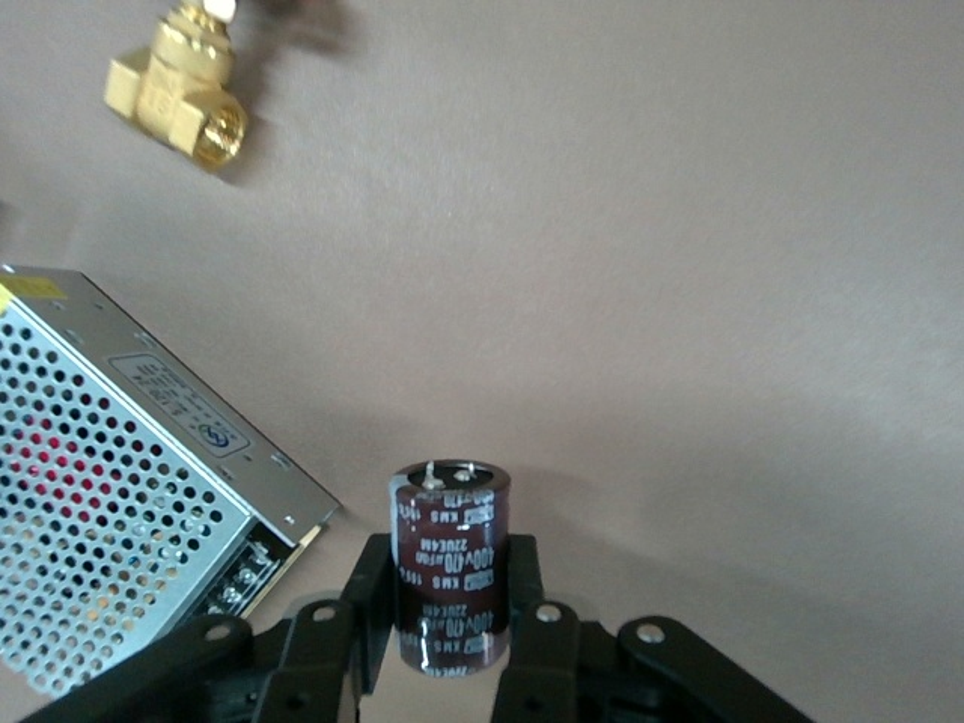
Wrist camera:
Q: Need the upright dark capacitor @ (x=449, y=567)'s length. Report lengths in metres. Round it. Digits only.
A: 0.05
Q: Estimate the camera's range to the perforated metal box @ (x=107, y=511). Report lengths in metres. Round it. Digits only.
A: 0.18
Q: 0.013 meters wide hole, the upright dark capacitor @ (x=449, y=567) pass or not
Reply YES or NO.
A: NO.
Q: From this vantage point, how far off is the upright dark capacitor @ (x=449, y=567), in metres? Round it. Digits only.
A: 0.14
